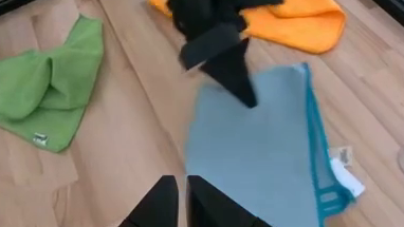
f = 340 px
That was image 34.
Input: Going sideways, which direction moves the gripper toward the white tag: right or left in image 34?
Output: right
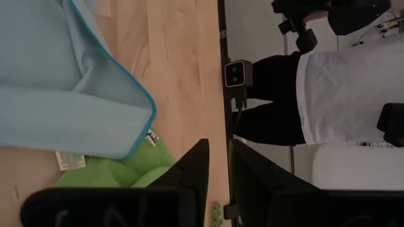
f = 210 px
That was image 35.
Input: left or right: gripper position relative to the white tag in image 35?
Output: right
